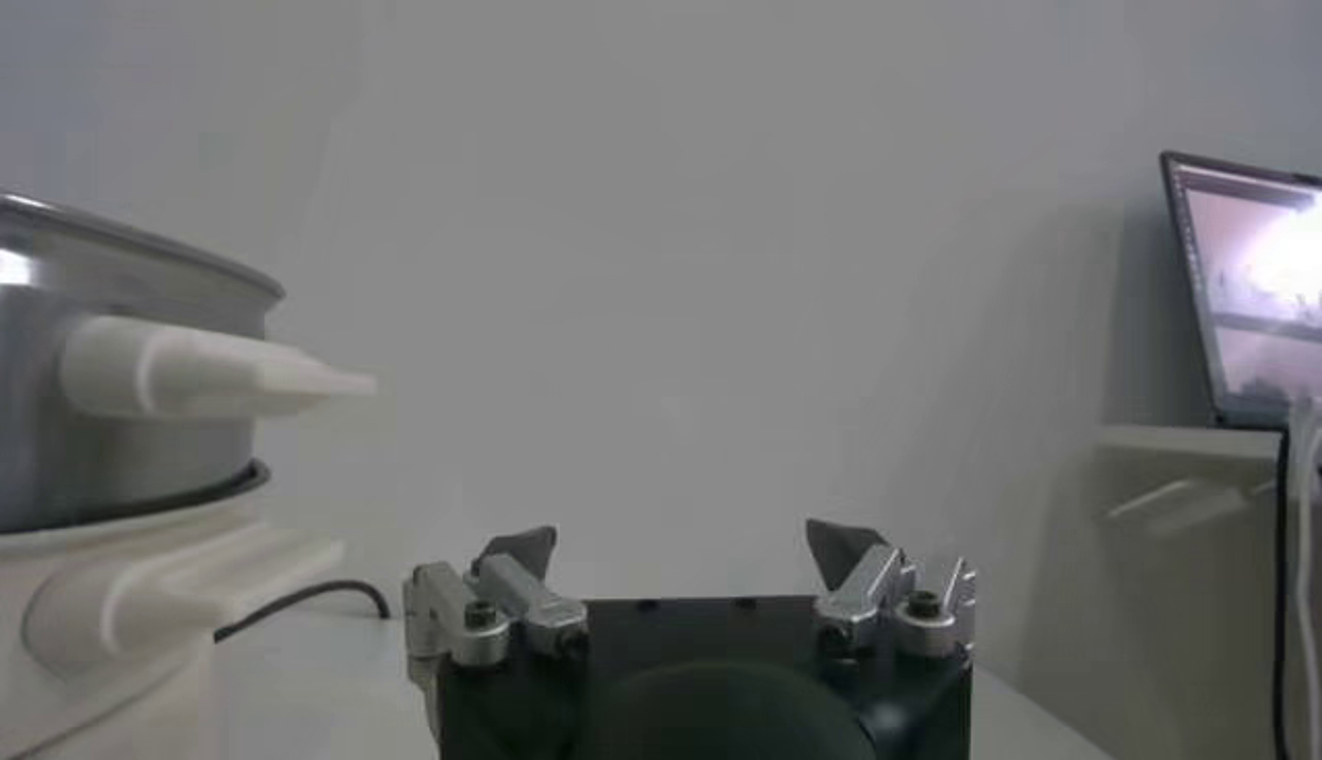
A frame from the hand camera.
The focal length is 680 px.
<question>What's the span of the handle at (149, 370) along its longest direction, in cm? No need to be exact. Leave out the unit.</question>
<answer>9</answer>
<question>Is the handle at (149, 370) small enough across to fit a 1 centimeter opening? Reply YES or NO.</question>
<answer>NO</answer>
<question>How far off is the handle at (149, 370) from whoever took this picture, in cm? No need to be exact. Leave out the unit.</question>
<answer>16</answer>
